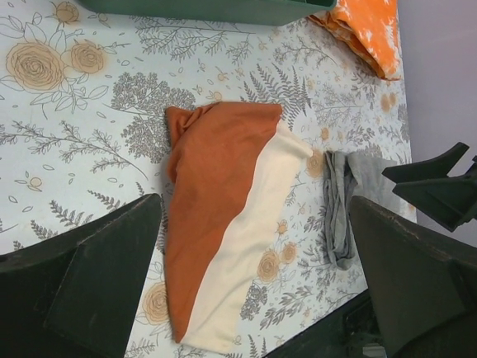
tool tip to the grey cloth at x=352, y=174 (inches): 14.5
